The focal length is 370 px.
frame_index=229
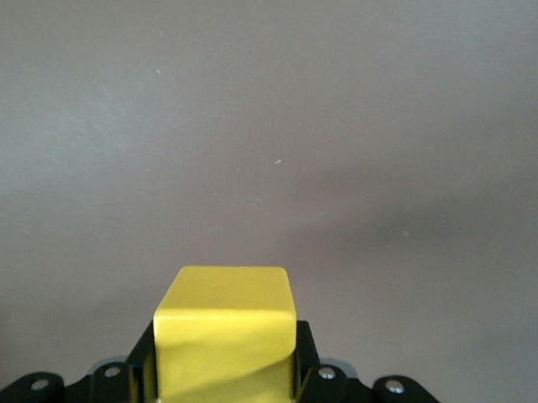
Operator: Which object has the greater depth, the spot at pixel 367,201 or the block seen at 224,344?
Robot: spot at pixel 367,201
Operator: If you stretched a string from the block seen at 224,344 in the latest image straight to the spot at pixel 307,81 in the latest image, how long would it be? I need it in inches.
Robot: 11.6
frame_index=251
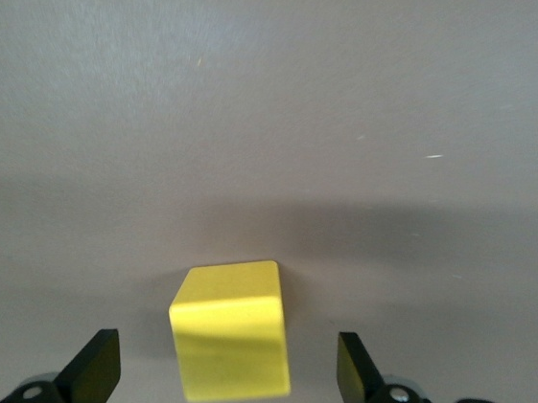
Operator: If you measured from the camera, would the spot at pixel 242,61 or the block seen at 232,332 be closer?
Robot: block seen at 232,332
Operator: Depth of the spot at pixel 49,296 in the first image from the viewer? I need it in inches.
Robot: 15.4
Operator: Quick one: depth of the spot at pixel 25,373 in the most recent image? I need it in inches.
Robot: 8.5
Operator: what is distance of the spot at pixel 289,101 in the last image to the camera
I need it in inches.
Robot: 7.5
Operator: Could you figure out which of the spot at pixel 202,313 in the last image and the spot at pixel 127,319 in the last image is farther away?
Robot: spot at pixel 127,319 in the last image
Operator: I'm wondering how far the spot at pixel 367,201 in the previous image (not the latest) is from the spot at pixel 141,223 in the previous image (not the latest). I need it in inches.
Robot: 9.2
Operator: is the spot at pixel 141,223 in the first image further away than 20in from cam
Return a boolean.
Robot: False
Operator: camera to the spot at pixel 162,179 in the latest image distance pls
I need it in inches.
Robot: 7.8
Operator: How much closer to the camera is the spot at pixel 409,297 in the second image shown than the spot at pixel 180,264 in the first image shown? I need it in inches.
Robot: 7.1
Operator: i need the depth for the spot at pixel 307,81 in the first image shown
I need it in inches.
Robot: 14.2
